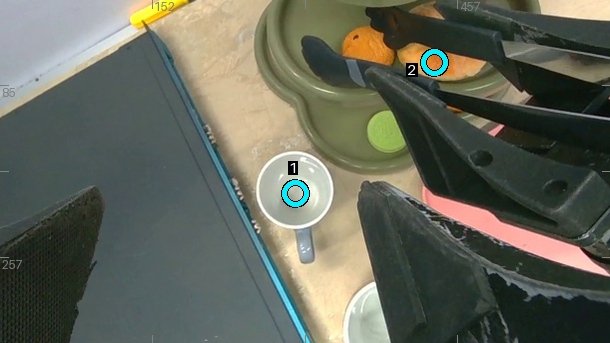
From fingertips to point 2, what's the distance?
17.6 cm.
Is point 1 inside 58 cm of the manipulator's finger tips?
Yes.
